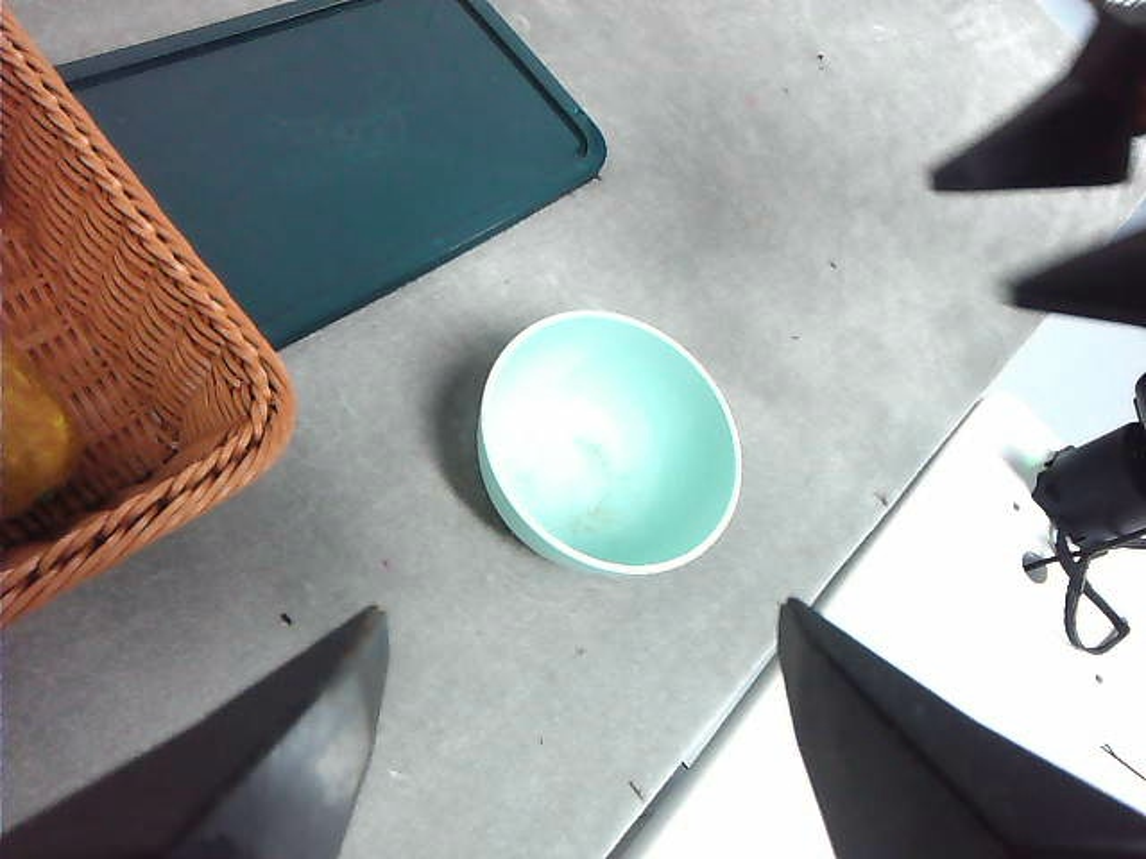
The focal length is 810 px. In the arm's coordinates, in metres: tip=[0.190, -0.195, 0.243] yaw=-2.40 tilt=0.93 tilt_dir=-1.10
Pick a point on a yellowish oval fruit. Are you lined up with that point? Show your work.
Yellowish oval fruit: pixel (20, 439)
Where the gripper would land if it went straight down: (390, 791)
Error right in the picture: about -0.137 m
Error up in the picture: about 0.094 m
Picture right, in the arm's axes = (cos(yaw), sin(yaw)) = (cos(-2.40), sin(-2.40)) = (-0.737, -0.675)
Picture up, in the arm's axes = (-sin(yaw), cos(yaw)) = (0.675, -0.737)
Move = error right * picture right + error up * picture up = -0.137 * (-0.737, -0.675) + 0.094 * (0.675, -0.737) = (0.164, 0.023) m
Target = tip + move = (0.190, -0.195) + (0.164, 0.023) = (0.354, -0.172) m
Length of the move = sqrt(0.164^2 + 0.023^2) = 0.166 m
Lined up (within 0.02 m)? 0.166 >= 0.02, so no
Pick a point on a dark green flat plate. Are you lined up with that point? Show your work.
Dark green flat plate: pixel (321, 142)
Where the gripper would land if it went straight down: (390, 791)
Error right in the picture: about -0.072 m
Error up in the picture: about 0.293 m
Picture right, in the arm's axes = (cos(yaw), sin(yaw)) = (cos(-2.40), sin(-2.40)) = (-0.737, -0.675)
Picture up, in the arm's axes = (-sin(yaw), cos(yaw)) = (0.675, -0.737)
Move = error right * picture right + error up * picture up = -0.072 * (-0.737, -0.675) + 0.293 * (0.675, -0.737) = (0.251, -0.167) m
Target = tip + move = (0.190, -0.195) + (0.251, -0.167) = (0.441, -0.362) m
Length of the move = sqrt(0.251^2 + (-0.167)^2) = 0.301 m
Lined up (within 0.02 m)? 0.301 >= 0.02, so no
